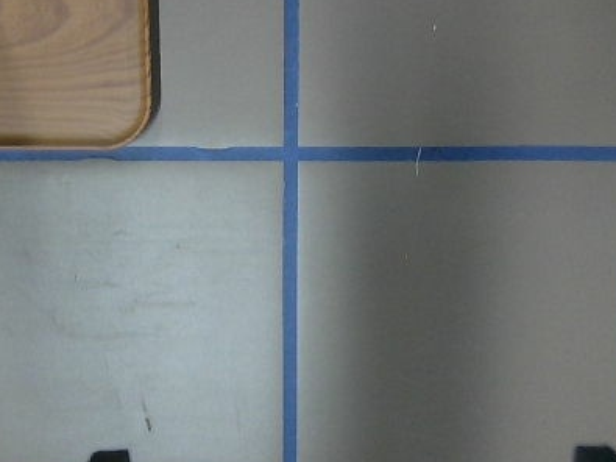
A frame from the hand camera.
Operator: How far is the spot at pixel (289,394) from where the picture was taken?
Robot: around 521 millimetres
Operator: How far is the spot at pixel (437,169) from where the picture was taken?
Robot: around 492 millimetres
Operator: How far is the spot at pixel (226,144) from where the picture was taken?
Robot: around 492 millimetres
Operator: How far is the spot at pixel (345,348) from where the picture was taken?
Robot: around 514 millimetres
